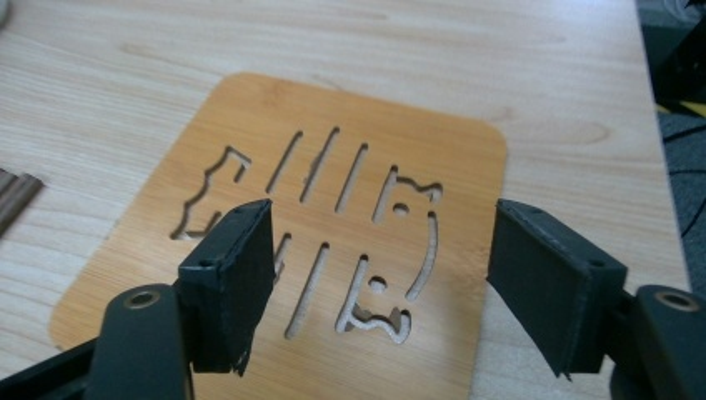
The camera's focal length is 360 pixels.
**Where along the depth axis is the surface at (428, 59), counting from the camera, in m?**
The depth is 0.189 metres.

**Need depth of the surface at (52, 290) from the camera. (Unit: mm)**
About 133 millimetres.

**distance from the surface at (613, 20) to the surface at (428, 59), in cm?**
Straight line: 10.9 centimetres.

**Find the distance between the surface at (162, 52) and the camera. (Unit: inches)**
7.9 inches, roughly.

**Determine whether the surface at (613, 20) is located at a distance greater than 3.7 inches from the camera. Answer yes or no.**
yes

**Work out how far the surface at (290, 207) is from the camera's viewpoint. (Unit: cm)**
Maybe 14.5 centimetres.

